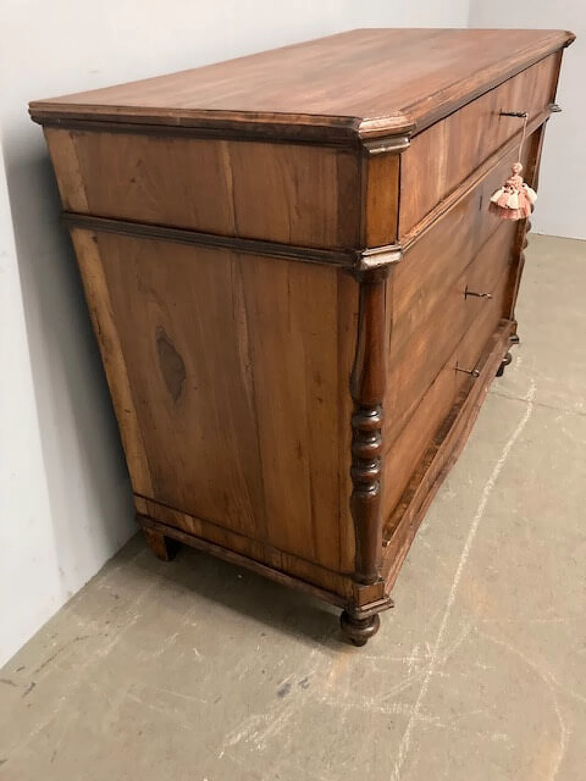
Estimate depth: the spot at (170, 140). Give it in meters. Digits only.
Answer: 1.78
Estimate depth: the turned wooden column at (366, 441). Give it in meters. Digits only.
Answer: 1.93
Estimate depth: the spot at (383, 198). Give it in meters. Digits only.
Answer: 1.68
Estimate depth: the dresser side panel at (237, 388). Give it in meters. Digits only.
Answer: 2.02
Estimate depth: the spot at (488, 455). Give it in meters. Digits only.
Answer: 2.82
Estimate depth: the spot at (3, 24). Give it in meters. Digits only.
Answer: 1.89
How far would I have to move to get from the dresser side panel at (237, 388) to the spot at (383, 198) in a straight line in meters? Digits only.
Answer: 0.52
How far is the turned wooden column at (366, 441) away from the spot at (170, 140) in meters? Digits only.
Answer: 0.63
